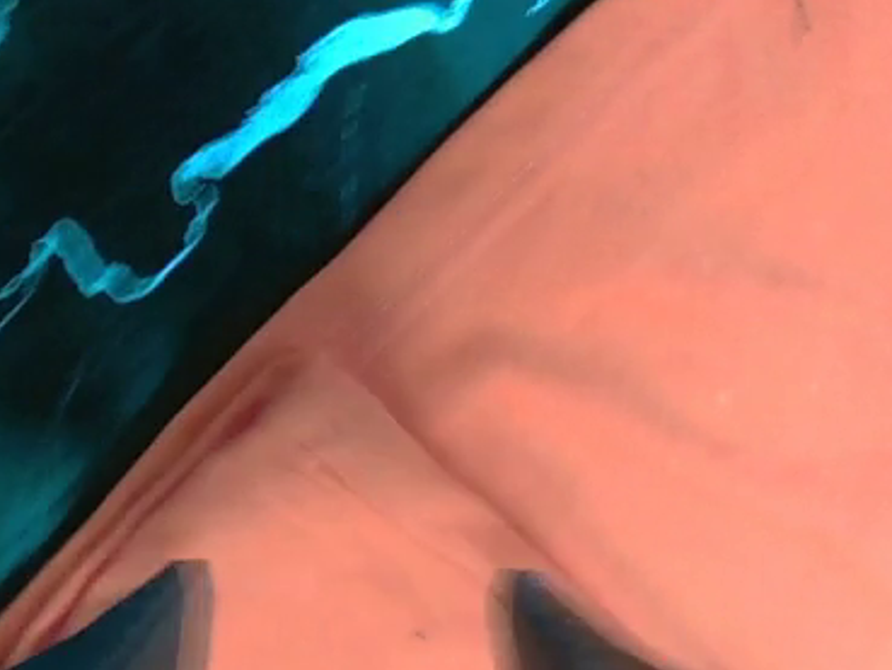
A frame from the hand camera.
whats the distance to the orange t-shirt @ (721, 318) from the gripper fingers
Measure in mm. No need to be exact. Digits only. 104
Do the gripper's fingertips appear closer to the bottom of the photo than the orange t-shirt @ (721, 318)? yes
